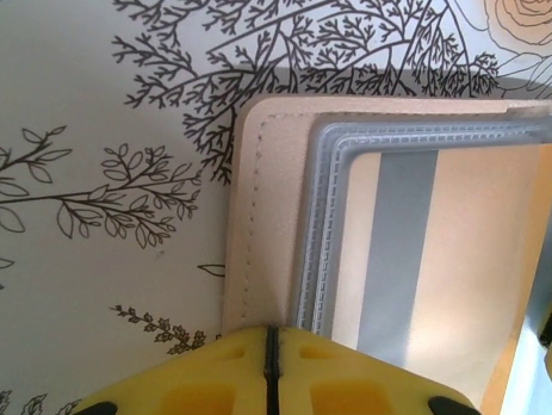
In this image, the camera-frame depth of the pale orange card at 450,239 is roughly ten centimetres.
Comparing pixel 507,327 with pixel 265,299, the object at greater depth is pixel 507,327.
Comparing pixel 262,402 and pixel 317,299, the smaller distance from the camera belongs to pixel 262,402.
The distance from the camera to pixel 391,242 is ten centimetres.
